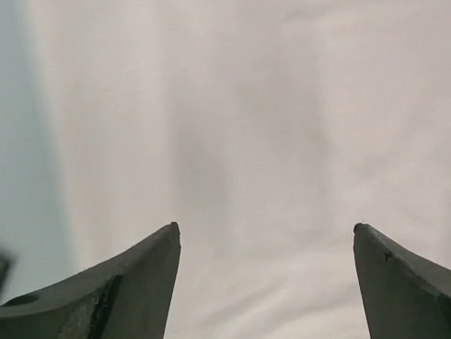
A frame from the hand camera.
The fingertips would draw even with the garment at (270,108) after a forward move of 17 cm.
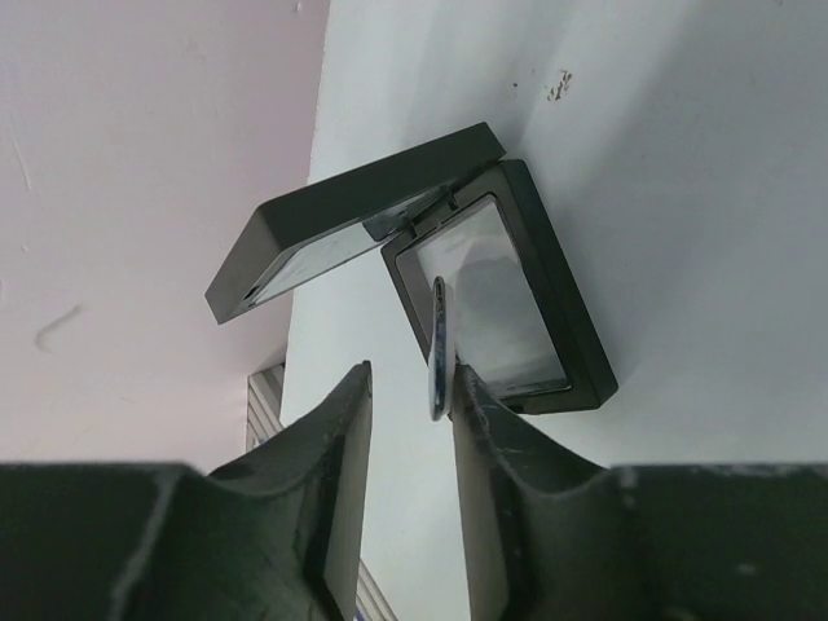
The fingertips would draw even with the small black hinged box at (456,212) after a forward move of 4 cm.
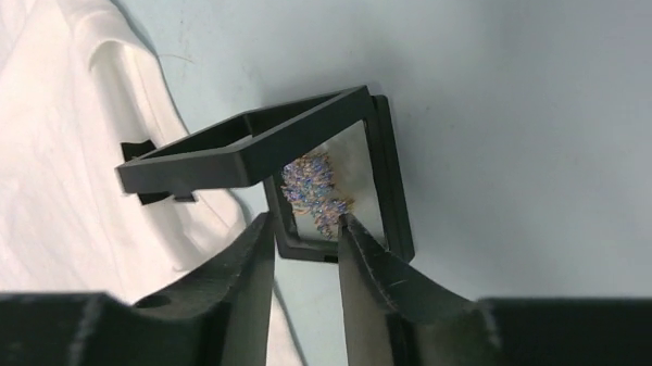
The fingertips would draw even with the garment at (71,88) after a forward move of 17 cm.
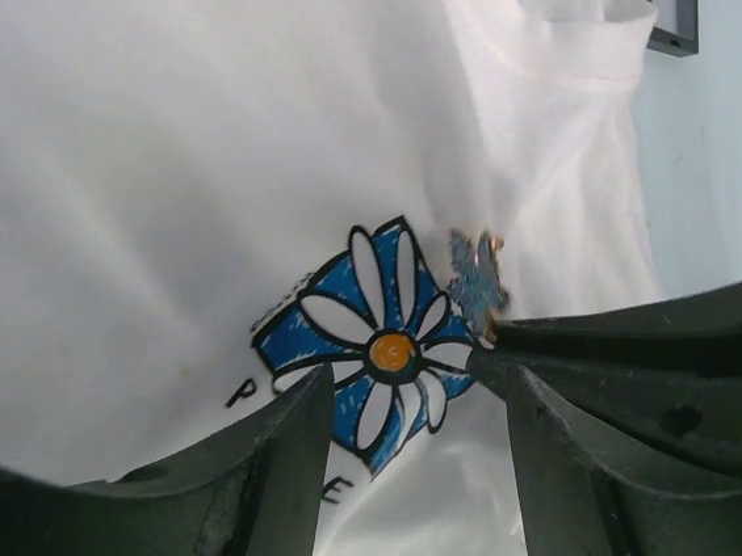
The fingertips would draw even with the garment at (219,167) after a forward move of 3 cm.
